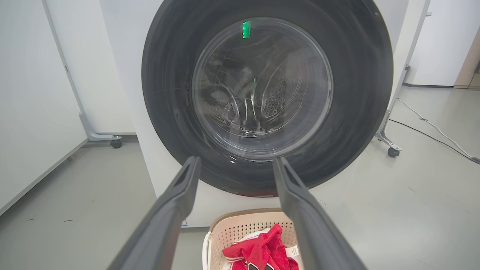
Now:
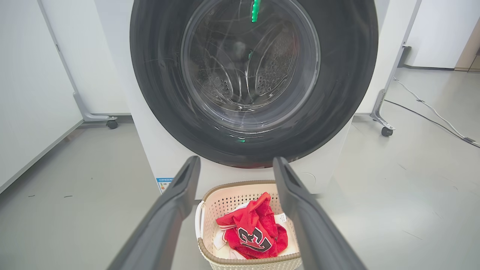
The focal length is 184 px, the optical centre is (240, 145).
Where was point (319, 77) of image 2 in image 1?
[330, 105]
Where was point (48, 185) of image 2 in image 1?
[48, 208]
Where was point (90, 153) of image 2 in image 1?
[93, 173]
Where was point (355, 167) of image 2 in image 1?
[364, 190]
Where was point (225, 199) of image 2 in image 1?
[232, 228]
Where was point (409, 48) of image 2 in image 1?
[408, 67]
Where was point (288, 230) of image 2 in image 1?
[299, 263]
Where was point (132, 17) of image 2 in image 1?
[144, 47]
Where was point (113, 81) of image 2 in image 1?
[119, 101]
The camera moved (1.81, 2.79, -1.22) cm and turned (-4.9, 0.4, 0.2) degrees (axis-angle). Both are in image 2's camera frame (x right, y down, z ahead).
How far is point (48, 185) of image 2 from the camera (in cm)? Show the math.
Same point in image 1: (48, 208)
Lens distortion: too large to triangulate
Estimated depth: about 71.3 cm
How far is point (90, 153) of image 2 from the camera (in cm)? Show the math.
Same point in image 1: (93, 173)
Lens distortion: small
Without the rotation = (93, 173) rotated by (4.9, -0.4, -0.2) degrees = (92, 158)
Disparity in y = 158 - 153 = 5 px, too small to triangulate
Estimated depth: about 89.6 cm
